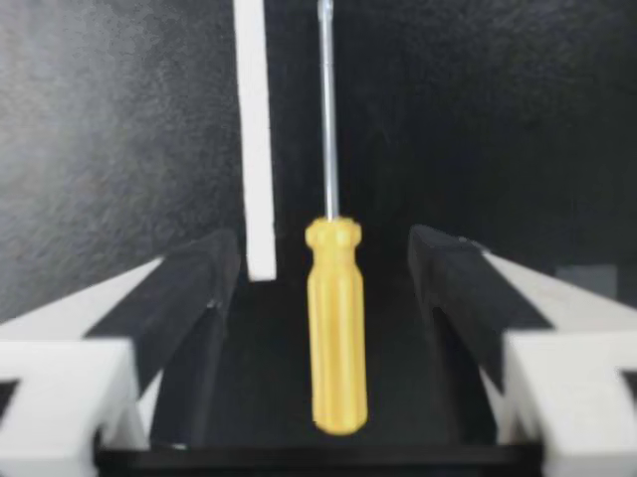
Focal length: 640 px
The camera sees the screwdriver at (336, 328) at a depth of twenty centimetres.
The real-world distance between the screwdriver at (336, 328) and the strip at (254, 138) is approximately seven centimetres.
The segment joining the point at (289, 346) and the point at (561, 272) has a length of ten centimetres.
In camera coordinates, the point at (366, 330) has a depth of twenty-two centimetres.
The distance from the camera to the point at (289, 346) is twenty-two centimetres.
